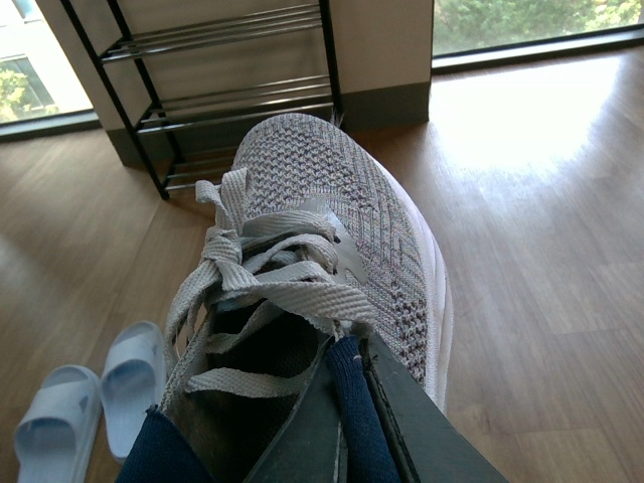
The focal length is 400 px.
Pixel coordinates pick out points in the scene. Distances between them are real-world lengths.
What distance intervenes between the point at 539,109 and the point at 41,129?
165.2cm

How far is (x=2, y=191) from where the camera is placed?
1.183m

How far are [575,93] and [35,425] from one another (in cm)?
145.3

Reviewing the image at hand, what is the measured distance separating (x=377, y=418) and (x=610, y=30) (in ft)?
5.822

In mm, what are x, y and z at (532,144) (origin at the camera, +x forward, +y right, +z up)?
(982, 520, 251)

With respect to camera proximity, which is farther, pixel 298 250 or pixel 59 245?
pixel 59 245

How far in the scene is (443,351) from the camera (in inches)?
4.77

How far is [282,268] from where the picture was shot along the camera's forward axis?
0.112 meters

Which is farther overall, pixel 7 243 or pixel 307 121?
pixel 7 243

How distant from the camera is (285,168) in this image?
0.176 meters

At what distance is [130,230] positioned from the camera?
957mm

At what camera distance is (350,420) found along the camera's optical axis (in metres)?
0.067

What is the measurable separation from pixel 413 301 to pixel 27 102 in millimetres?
1813

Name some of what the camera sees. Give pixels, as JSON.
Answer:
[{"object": "shoe rack", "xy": [232, 101]}]

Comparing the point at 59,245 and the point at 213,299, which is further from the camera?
the point at 59,245

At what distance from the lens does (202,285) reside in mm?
106

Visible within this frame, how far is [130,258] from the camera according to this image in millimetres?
881

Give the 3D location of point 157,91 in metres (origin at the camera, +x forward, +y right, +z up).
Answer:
(1.063, -0.440, 0.415)
